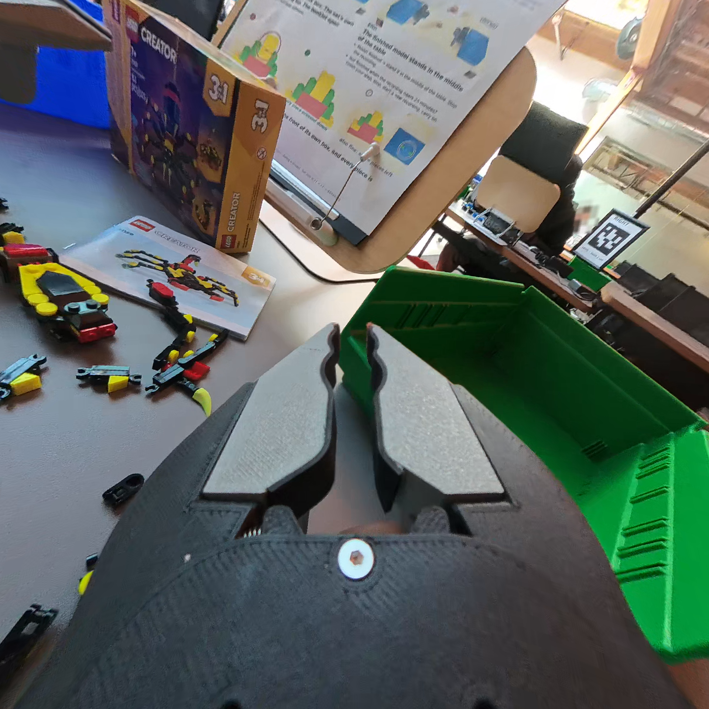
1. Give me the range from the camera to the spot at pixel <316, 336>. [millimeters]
122
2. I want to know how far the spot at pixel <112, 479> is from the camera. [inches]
5.3
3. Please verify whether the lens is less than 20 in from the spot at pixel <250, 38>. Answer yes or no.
yes
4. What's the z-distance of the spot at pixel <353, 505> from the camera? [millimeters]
178
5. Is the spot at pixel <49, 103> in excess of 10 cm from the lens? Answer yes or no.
yes
